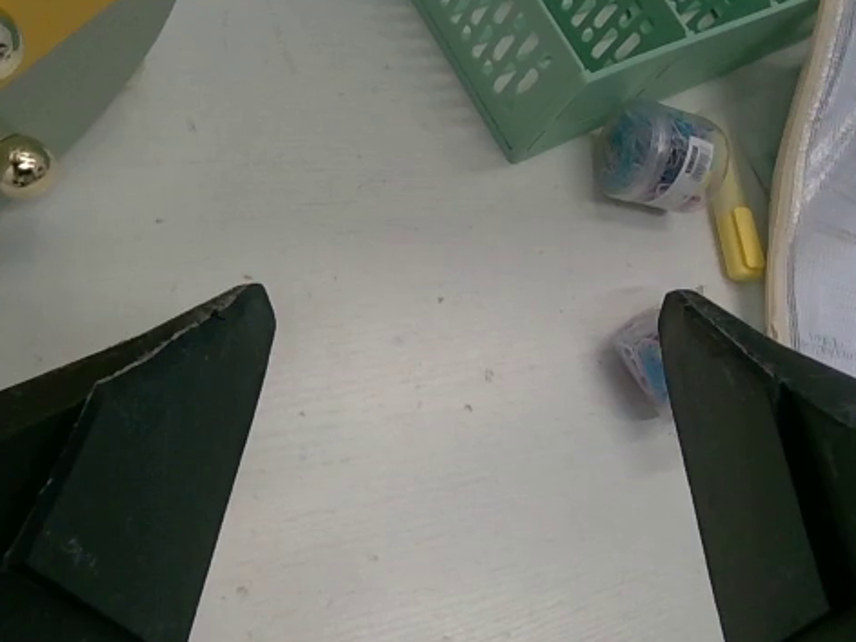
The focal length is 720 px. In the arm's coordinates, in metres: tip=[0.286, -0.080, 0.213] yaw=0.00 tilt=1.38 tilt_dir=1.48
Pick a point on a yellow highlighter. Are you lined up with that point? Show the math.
Yellow highlighter: at (742, 248)
Spot straight below the gripper: (297, 451)
Error right in the picture ~ 0.250 m
Error up in the picture ~ 0.133 m
Picture right, in the arm's axes = (cos(yaw), sin(yaw)) = (cos(0.00), sin(0.00)) = (1.000, 0.000)
Picture up, in the arm's axes = (-sin(yaw), cos(yaw)) = (0.000, 1.000)
Move = error right * picture right + error up * picture up = 0.250 * (1.000, 0.000) + 0.133 * (0.000, 1.000) = (0.250, 0.133) m
Target = tip + move = (0.286, -0.080) + (0.250, 0.133) = (0.536, 0.053) m
Distance to move = sqrt(0.250**2 + 0.133**2) = 0.283 m
Lined up (within 0.02 m)? 0.283 >= 0.02, so no
